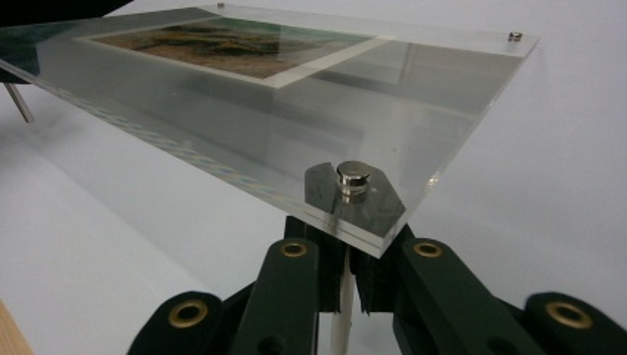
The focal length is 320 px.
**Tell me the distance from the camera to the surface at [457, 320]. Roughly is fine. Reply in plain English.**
About 5 centimetres from the camera.

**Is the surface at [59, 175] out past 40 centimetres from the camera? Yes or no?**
No

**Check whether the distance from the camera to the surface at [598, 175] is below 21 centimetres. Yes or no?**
Yes

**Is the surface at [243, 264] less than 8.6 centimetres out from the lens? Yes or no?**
No

